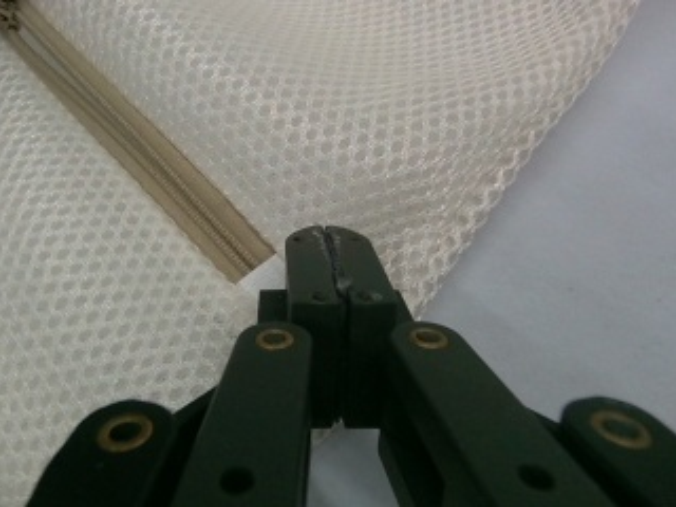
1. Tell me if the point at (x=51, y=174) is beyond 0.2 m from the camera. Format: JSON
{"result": false}
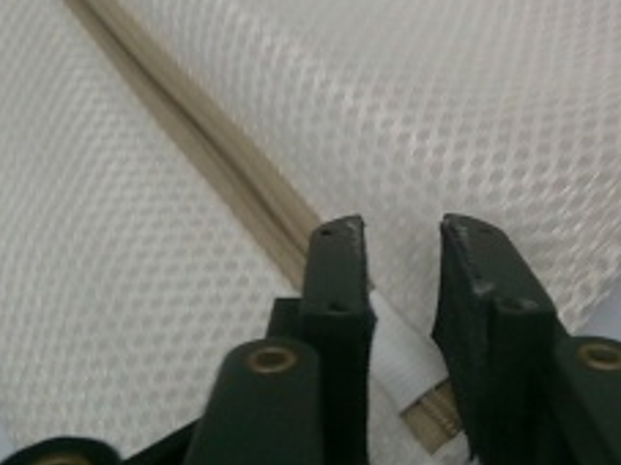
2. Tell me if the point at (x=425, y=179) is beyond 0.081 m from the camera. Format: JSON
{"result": true}
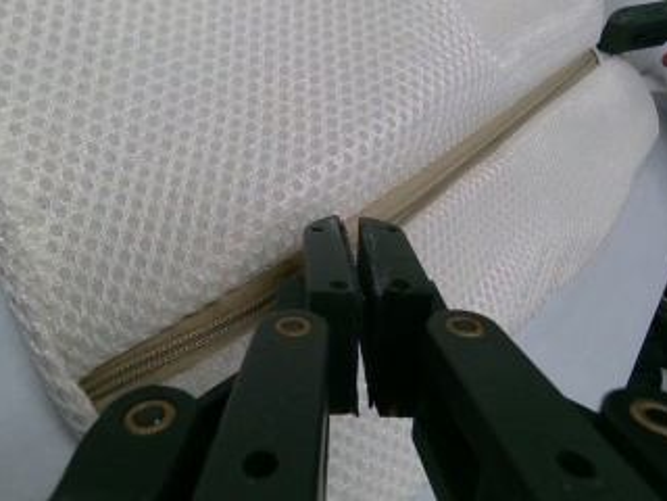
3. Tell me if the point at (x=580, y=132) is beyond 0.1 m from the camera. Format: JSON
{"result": true}
